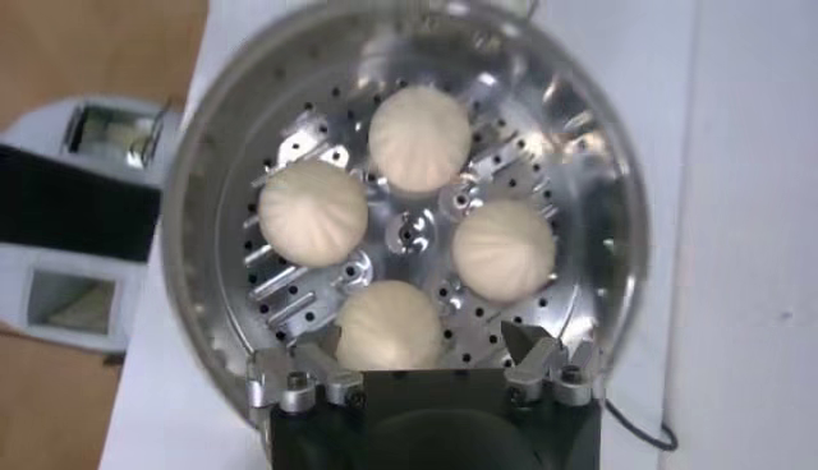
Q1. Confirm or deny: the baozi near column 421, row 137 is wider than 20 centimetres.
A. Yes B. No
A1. B

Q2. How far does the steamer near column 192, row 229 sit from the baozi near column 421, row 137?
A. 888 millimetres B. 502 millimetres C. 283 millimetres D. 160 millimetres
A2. D

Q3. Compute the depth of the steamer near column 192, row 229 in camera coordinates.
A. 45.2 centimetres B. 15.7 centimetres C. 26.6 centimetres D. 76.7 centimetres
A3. C

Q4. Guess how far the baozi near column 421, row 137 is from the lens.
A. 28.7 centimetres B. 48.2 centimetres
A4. A

